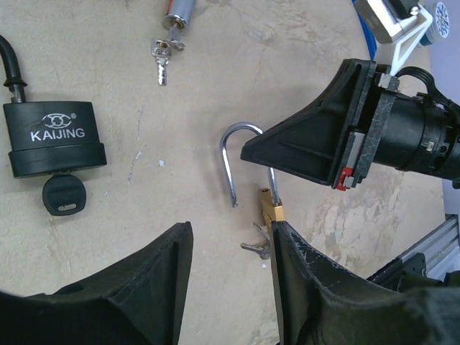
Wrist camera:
How far from the camera would you say the padlock seen at (57, 145) is? Roughly 204mm.
For the padlock seen at (57, 145), what's the left/right correction for the gripper? Just about 120mm to the left.
